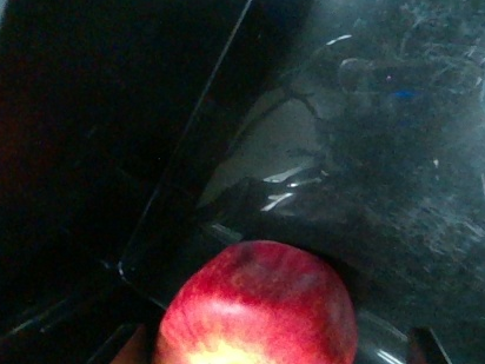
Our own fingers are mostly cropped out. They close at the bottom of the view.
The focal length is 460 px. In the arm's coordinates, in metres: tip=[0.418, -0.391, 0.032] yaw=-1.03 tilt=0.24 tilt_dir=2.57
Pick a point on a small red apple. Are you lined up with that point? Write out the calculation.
Small red apple: at (254, 349)
Spot straight below the gripper: (276, 355)
Gap right in the picture ~ 0.001 m
Gap up in the picture ~ 0.019 m
Picture right, in the arm's axes = (cos(yaw), sin(yaw)) = (cos(-1.03), sin(-1.03)) = (0.515, -0.857)
Picture up, in the arm's axes = (-sin(yaw), cos(yaw)) = (0.857, 0.515)
Move = gap right * picture right + gap up * picture up = 0.001 * (0.515, -0.857) + 0.019 * (0.857, 0.515) = (0.017, 0.009) m
New position = tip + move = (0.418, -0.391) + (0.017, 0.009) = (0.435, -0.382) m
Length of the move = sqrt(0.017**2 + 0.009**2) = 0.019 m
Lined up (within 0.02 m)? 0.019 < 0.02, so yes
